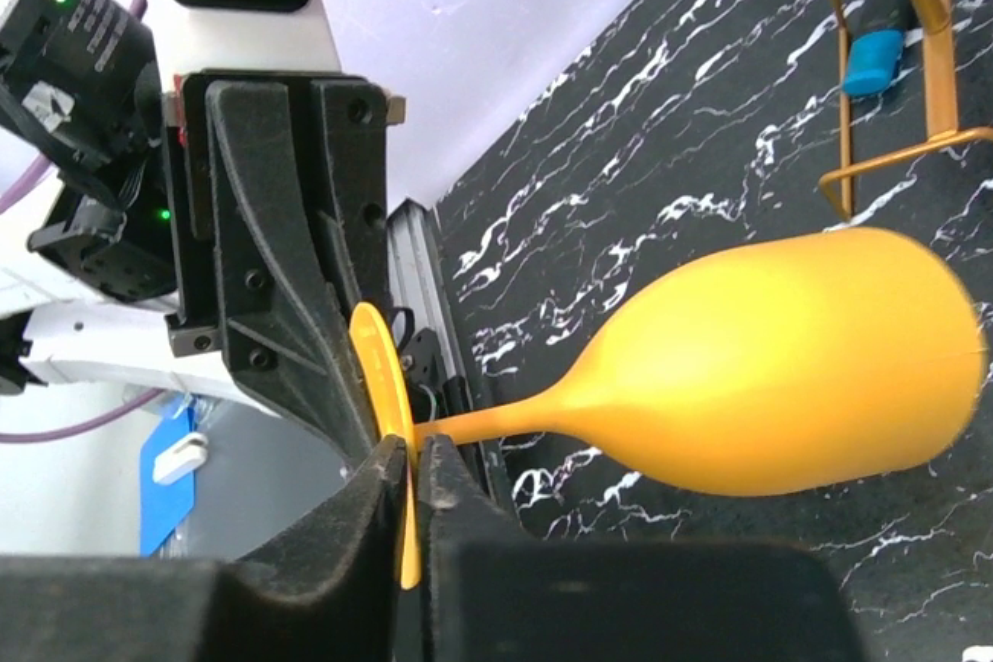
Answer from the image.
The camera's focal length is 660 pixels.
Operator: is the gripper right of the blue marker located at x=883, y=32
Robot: No.
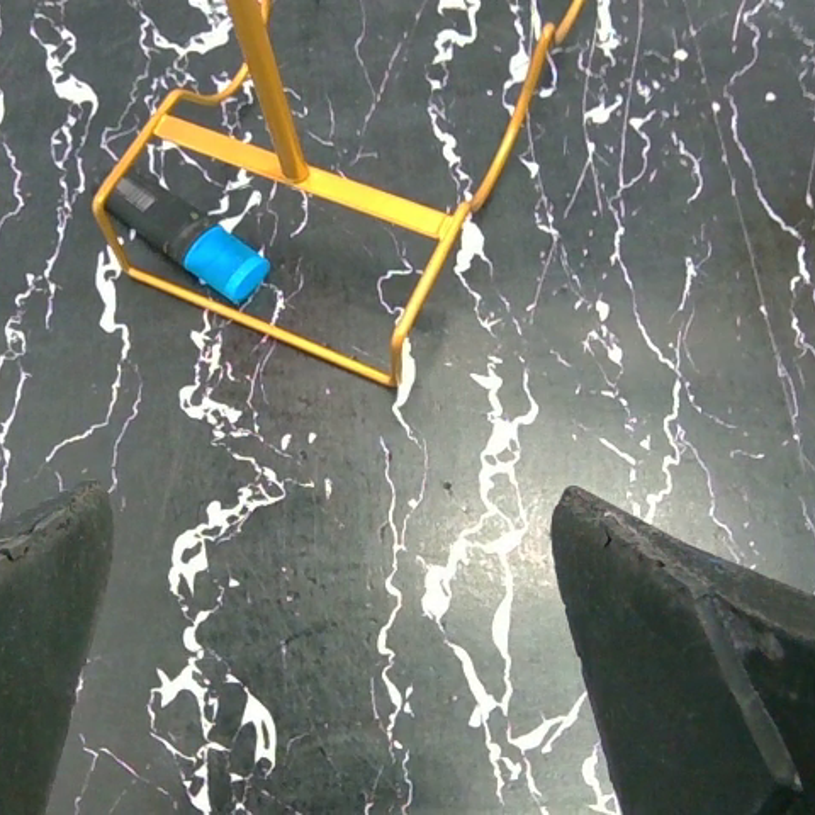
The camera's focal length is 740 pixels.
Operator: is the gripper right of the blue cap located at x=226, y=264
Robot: Yes.
